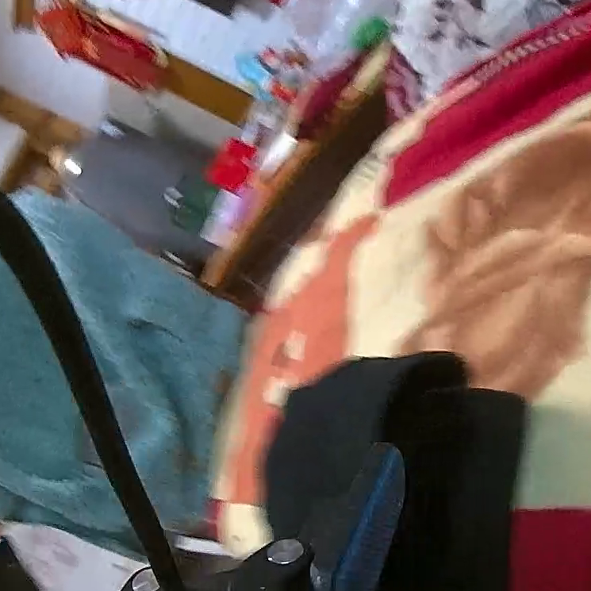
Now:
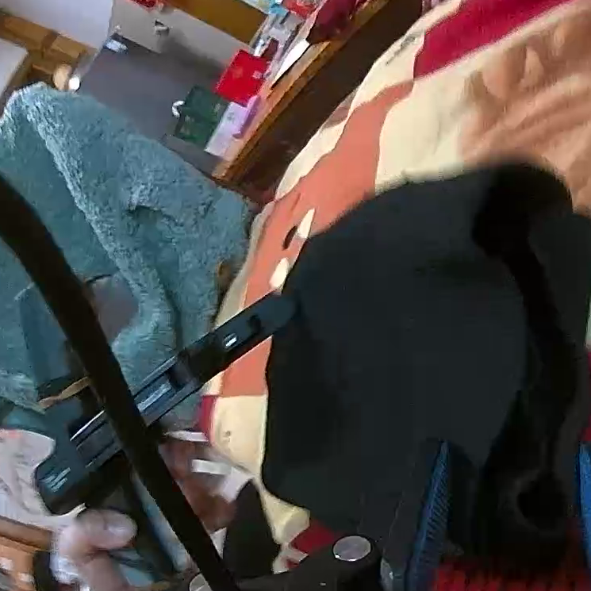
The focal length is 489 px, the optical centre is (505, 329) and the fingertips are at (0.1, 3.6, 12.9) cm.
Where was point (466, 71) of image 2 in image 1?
[421, 215]
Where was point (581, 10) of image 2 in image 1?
[521, 151]
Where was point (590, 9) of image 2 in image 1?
[529, 150]
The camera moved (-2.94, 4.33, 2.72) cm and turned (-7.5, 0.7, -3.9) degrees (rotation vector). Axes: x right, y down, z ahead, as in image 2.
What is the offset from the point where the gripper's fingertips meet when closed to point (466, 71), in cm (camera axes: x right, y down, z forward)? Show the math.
Match in image 1: (421, 215)
Lens distortion: too large to triangulate
Depth ≈ 28.9 cm
Right of the camera ≈ -2.6 cm
Down from the camera ≈ -17.0 cm
Offset = (right, down, depth) - fingertips = (-2.6, -17.0, 28.9) - (0.1, 3.6, 12.9) = (-2.7, -20.6, 16.0) cm
Between the fingers? no
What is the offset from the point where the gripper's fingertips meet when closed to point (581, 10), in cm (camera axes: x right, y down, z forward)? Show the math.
Match in image 1: (521, 151)
Lens distortion: too large to triangulate
Depth ≈ 22.8 cm
Right of the camera ≈ 4.2 cm
Down from the camera ≈ -17.8 cm
Offset = (right, down, depth) - fingertips = (4.2, -17.8, 22.8) - (0.1, 3.6, 12.9) = (4.1, -21.4, 9.9) cm
Between the fingers? no
